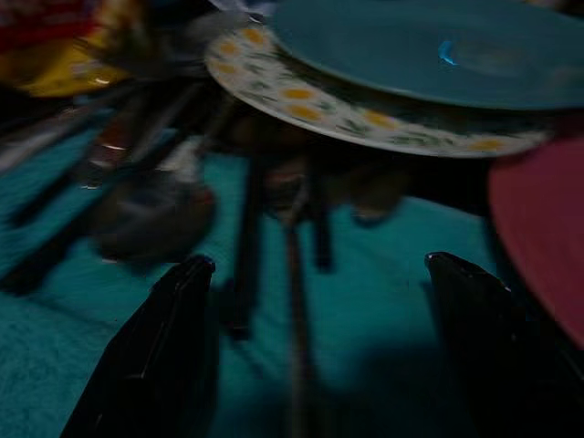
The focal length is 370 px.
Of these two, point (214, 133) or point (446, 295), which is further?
point (214, 133)

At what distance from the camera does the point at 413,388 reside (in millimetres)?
95

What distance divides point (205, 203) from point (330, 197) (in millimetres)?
46

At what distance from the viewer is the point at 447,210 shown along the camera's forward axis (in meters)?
0.140

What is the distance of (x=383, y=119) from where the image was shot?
156 mm

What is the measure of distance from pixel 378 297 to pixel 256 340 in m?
0.039

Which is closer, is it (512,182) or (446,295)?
(446,295)

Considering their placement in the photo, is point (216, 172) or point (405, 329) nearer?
point (405, 329)

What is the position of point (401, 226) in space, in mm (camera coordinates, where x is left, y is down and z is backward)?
(-37, 3, -134)

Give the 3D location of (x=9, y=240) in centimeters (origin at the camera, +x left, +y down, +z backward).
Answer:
(9.7, 0.8, -12.4)

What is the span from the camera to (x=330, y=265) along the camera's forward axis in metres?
0.120

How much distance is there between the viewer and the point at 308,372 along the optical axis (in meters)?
0.096

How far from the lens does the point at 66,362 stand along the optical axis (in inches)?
3.76

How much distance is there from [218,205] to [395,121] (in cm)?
8.1

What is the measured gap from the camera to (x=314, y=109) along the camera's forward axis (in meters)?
0.159

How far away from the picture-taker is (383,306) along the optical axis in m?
0.112

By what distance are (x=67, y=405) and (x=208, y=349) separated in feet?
0.116

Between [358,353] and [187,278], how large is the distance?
0.050 metres

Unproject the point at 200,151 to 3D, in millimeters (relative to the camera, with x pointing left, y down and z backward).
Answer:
(43, -29, -162)

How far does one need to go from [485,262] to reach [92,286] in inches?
5.02

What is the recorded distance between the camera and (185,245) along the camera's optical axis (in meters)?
0.125
